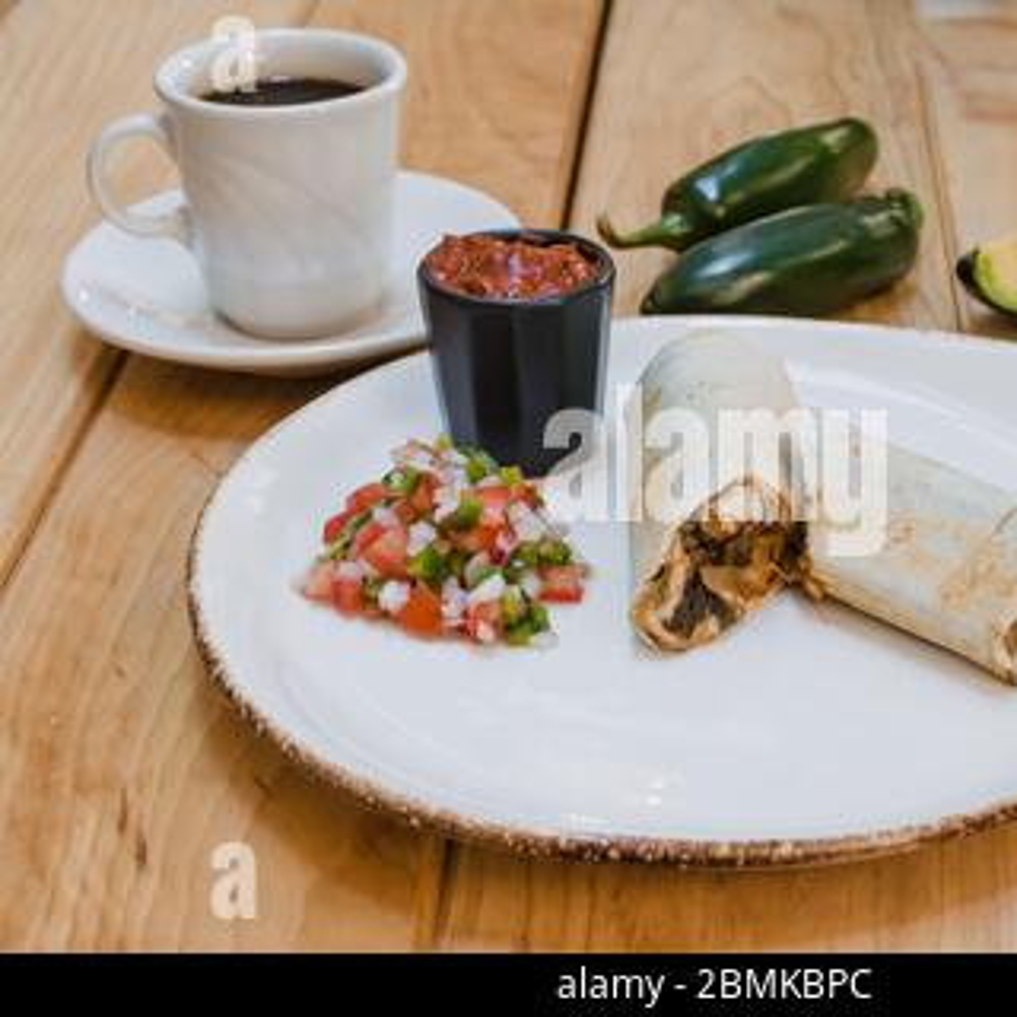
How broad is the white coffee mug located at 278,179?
Around 9.3 centimetres
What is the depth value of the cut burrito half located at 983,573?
Around 74.4 centimetres
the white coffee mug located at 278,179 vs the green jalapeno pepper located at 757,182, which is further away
The green jalapeno pepper
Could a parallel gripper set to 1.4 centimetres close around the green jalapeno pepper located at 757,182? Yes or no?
No
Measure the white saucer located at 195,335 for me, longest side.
Around 14.7 centimetres
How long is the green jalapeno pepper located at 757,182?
Around 10.3 centimetres
